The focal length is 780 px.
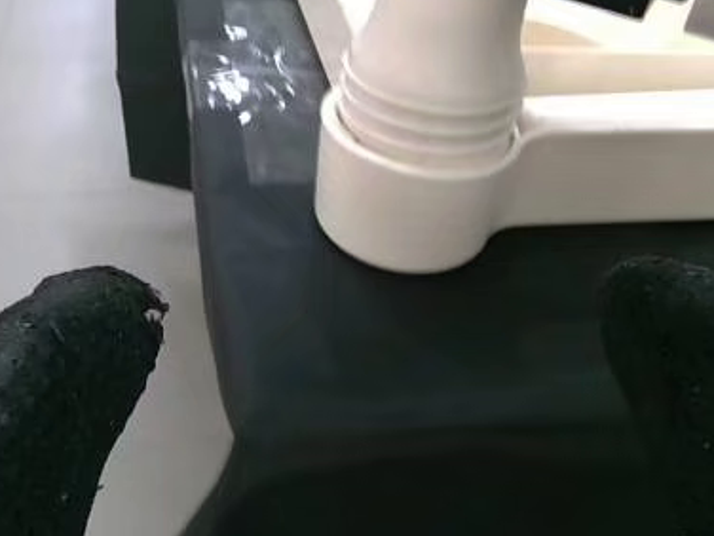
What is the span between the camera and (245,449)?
0.195 meters

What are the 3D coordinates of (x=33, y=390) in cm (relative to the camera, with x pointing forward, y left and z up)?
(7.1, 3.0, -1.1)

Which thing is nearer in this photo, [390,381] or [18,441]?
[18,441]

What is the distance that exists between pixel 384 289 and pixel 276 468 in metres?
0.060

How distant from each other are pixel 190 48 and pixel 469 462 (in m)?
0.213

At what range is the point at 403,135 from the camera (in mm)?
199

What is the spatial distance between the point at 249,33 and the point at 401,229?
16.5 centimetres

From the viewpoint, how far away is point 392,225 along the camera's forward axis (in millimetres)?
216

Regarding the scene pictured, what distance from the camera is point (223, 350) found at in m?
0.211

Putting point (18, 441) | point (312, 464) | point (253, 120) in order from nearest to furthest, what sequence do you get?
point (18, 441)
point (312, 464)
point (253, 120)

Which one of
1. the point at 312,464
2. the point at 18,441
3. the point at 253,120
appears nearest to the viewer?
the point at 18,441

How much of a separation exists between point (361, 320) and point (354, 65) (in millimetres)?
70

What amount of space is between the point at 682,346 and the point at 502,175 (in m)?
0.132

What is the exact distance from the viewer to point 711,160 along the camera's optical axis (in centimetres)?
24.1

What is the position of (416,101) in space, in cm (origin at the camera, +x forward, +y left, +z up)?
(19.2, -1.5, 4.1)

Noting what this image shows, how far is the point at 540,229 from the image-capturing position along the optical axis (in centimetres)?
25.2

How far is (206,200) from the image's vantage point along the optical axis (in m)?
0.251

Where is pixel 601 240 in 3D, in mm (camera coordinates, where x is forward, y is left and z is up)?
(251, -78, 9)

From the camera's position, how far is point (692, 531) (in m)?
0.083

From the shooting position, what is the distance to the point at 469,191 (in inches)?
8.22

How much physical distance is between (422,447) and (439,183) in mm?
68

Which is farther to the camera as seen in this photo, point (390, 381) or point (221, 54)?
point (221, 54)

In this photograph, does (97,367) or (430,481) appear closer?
(97,367)
